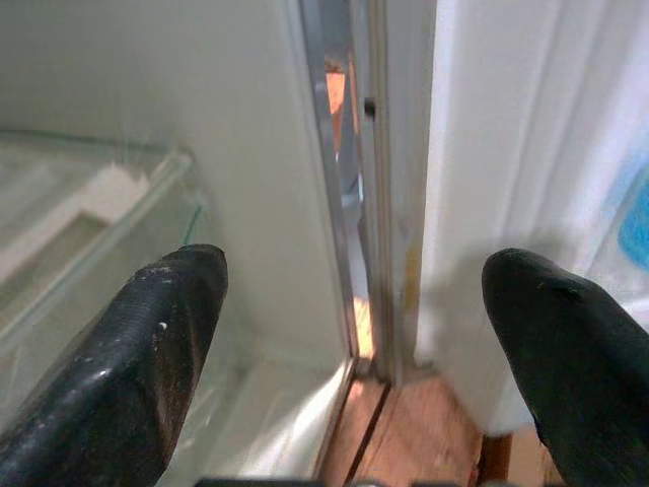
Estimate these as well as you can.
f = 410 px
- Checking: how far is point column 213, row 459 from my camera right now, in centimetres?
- 31.0 cm
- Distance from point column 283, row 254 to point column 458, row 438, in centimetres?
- 23.4 cm
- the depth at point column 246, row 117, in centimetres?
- 19.4 cm
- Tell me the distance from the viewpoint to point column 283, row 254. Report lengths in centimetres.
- 26.0 cm
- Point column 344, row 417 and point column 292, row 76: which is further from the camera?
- point column 344, row 417
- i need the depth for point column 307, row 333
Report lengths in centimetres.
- 31.8 cm
